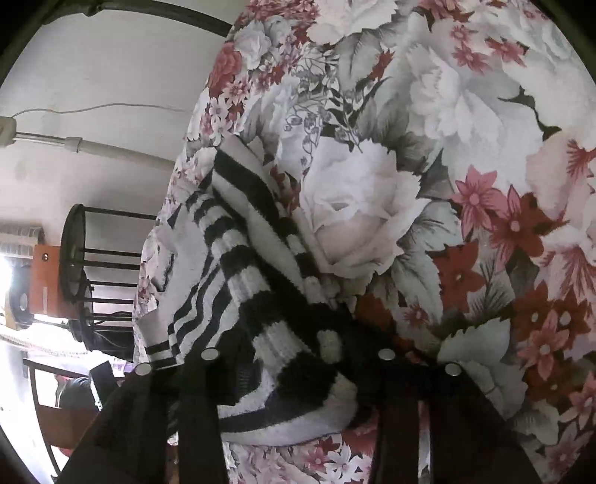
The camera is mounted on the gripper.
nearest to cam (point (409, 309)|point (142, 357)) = point (409, 309)
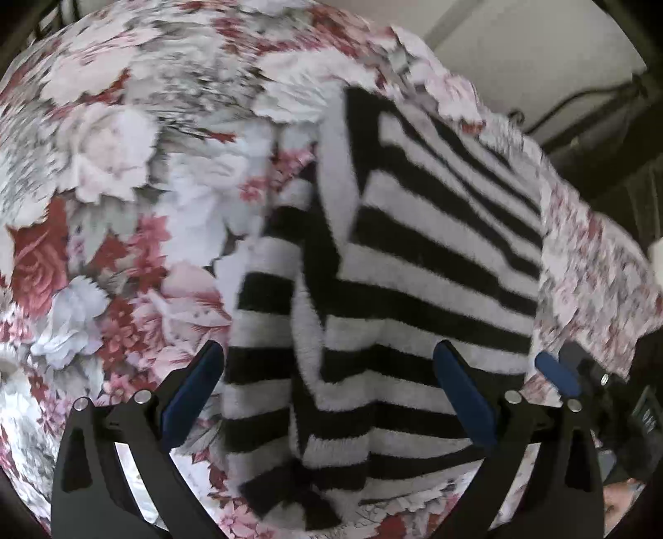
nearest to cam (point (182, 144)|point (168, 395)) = point (168, 395)
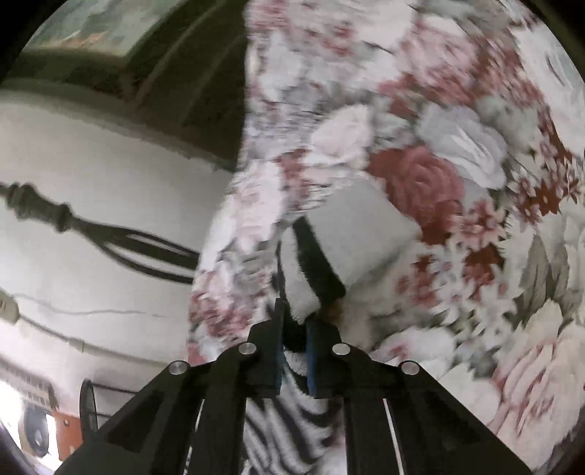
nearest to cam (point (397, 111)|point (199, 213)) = point (397, 111)
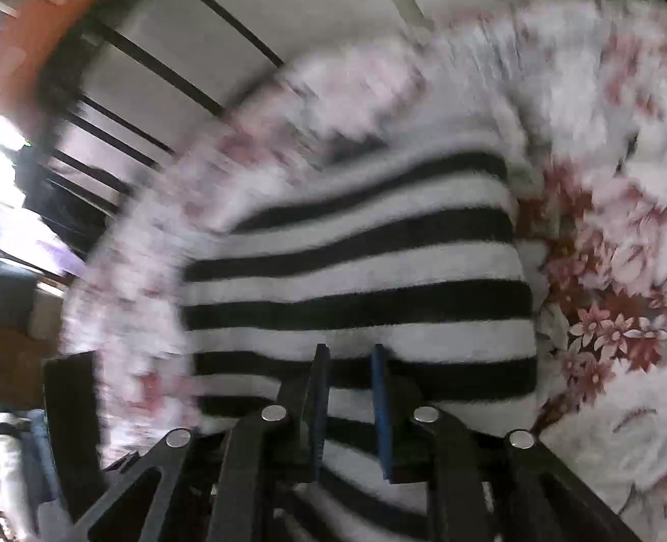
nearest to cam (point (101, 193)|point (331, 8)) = point (331, 8)
